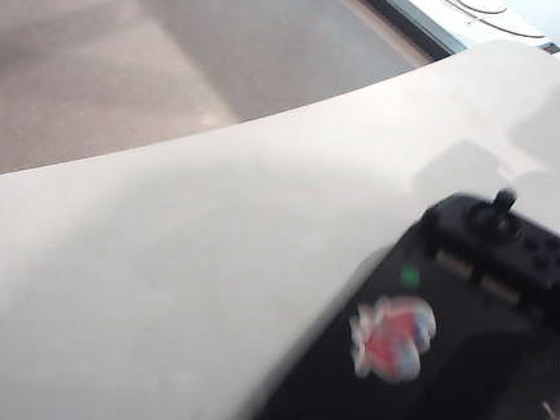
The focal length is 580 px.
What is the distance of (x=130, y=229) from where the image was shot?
31.6 cm

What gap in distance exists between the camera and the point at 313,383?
25.3cm

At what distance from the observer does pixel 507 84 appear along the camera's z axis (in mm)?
484

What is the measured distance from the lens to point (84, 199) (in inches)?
12.70

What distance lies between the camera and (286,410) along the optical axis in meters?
0.245

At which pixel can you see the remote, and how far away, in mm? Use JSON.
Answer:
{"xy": [415, 405], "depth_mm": 253}

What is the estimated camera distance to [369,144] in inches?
15.84

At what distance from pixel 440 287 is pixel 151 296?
14.8cm

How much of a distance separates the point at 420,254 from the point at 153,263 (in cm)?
14.2

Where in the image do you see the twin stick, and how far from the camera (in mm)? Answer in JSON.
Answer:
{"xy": [503, 204], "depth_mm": 326}

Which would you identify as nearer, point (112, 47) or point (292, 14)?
point (112, 47)

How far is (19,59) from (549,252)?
145.4 centimetres

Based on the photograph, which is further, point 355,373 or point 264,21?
point 264,21

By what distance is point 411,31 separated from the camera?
1839mm

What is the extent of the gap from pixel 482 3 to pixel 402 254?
76.18 inches

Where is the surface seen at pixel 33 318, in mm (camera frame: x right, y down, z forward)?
(-116, 51, 270)

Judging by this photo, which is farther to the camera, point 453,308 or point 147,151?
point 147,151

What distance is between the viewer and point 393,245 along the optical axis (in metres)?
0.315

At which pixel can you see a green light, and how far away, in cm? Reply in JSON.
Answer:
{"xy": [410, 275], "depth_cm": 29.9}

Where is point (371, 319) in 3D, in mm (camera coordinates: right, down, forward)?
(44, 53, 278)
